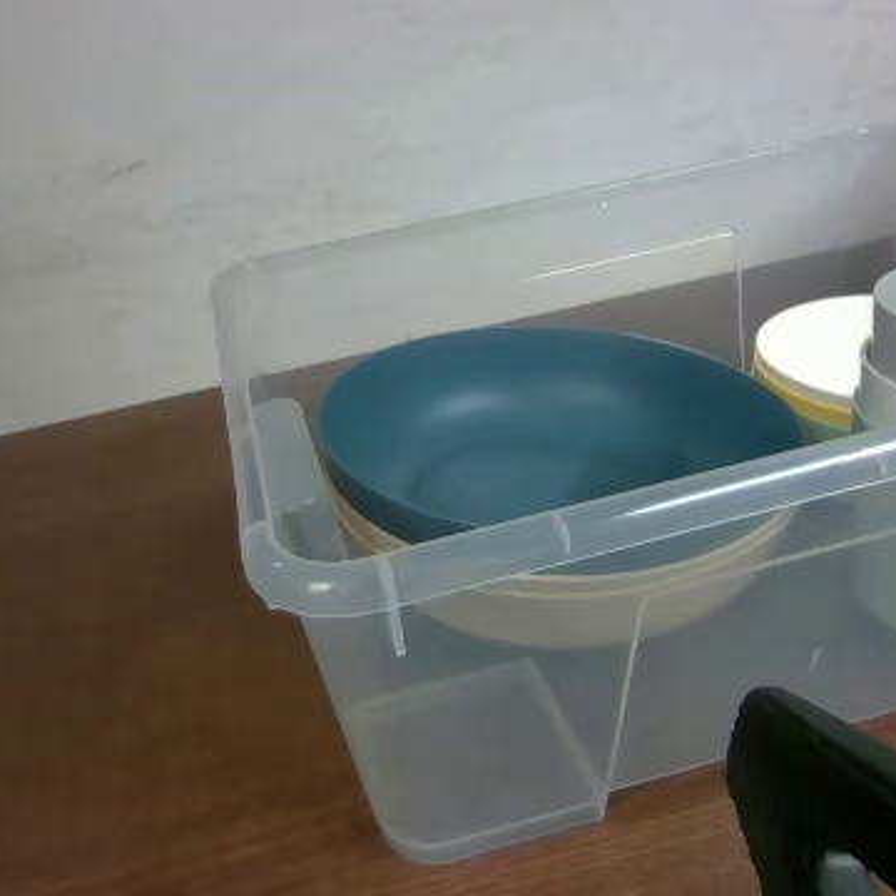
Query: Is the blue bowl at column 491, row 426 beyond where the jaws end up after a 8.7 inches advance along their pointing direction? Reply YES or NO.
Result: YES
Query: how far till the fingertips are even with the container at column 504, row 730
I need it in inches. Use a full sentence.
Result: Along the gripper's pointing direction, the container at column 504, row 730 lies ahead of the fingertips by 4.1 inches.
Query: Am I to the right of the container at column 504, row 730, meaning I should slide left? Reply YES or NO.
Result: NO
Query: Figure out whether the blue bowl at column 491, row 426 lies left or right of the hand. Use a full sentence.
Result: Compared with the jaws, the blue bowl at column 491, row 426 is off to the right.
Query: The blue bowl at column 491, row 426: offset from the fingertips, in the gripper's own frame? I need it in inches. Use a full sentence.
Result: In the gripper frame, the offset from the fingertips to the blue bowl at column 491, row 426 is 2.8 inches to the right, 4.1 inches down and 12.5 inches forward.
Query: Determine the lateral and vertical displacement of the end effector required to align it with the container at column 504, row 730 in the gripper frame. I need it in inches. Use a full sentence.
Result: Aligning the claw with the container at column 504, row 730 in the gripper's own frame takes 1.7 inches to the right and 4.1 inches down.
